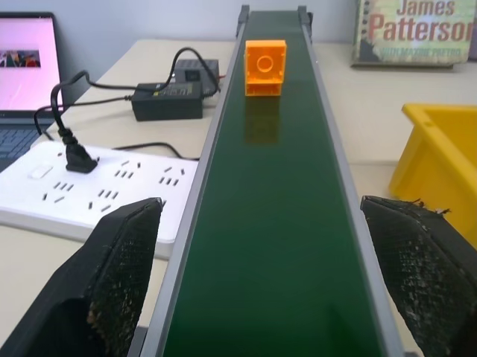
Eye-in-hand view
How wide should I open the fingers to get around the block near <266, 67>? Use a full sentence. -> To grasp the block near <266, 67>, the gripper must open about 3.3 centimetres.
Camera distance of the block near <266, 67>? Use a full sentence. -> From where the picture was taken, the block near <266, 67> is about 23.7 centimetres away.
